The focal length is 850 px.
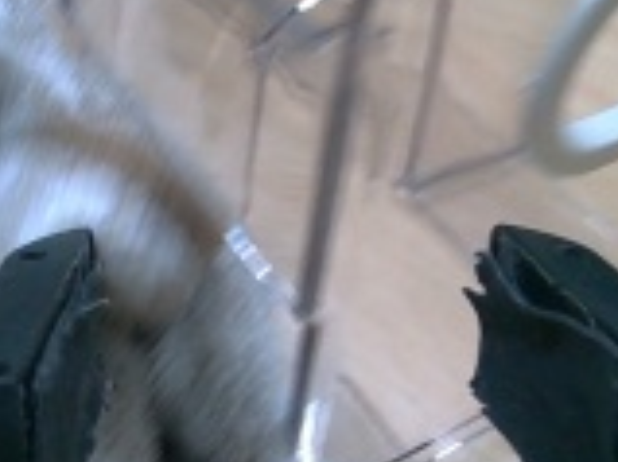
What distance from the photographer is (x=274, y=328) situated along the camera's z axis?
0.13 m

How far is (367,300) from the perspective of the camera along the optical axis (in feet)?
0.76

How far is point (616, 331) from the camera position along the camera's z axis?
3.15 inches

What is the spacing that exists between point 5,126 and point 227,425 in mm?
68

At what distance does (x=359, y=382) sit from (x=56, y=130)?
107 mm

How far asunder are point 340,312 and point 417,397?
3.1cm

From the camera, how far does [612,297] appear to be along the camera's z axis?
0.285 ft

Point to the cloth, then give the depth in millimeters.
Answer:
(176, 328), 129 millimeters

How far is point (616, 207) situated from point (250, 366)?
177mm

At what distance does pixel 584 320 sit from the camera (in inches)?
3.33

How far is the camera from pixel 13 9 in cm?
16.6

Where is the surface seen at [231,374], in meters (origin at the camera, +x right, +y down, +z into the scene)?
(-0.012, 0.022, 0.129)

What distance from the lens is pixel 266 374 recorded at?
13.0cm

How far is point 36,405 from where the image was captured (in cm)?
6.9

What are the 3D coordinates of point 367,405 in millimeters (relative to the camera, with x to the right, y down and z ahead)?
(14, 42, 208)
